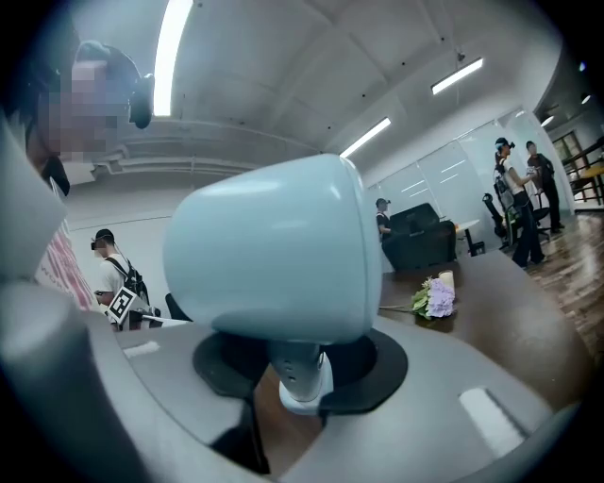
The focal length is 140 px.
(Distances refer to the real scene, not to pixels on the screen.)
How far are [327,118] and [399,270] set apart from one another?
3357 millimetres

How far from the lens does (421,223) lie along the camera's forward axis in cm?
73.8

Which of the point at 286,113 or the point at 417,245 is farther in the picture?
the point at 286,113

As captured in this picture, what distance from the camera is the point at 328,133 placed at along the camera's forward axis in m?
3.095

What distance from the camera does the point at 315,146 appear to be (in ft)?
11.442

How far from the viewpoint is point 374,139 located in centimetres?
320.3

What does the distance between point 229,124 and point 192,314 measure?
3369 millimetres

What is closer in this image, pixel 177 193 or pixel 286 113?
pixel 177 193

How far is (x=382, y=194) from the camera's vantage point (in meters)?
3.308

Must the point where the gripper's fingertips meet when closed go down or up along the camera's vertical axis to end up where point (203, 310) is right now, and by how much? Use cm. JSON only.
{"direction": "up", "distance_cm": 2.2}

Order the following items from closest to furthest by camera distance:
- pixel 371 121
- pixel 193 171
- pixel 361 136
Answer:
pixel 193 171, pixel 361 136, pixel 371 121

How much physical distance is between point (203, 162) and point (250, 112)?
1.376 metres

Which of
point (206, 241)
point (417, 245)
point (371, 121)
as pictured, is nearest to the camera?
point (206, 241)

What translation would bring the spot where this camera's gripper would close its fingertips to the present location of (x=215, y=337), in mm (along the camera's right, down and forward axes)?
(-36, -2, -51)

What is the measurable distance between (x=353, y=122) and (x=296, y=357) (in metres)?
3.867

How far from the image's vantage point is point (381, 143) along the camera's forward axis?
309.7 cm

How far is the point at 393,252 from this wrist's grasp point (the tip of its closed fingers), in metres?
1.068

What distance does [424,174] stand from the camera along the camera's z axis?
2457 millimetres

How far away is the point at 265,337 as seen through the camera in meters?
0.050

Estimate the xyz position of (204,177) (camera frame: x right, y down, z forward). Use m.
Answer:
(-1.804, -1.071, 2.246)

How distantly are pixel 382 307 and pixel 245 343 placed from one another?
2.091ft

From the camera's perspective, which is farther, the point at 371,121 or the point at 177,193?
the point at 371,121

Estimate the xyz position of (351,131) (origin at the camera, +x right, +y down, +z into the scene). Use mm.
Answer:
(1214, -2523, 2910)

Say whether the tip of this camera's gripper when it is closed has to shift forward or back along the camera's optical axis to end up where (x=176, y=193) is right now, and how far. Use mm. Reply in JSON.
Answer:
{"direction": "forward", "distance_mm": 1790}

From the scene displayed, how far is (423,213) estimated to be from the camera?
73.3cm

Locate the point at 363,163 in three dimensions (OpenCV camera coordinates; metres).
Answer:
(1.763, -2.034, 3.605)

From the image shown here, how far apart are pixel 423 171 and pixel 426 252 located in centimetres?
296.9
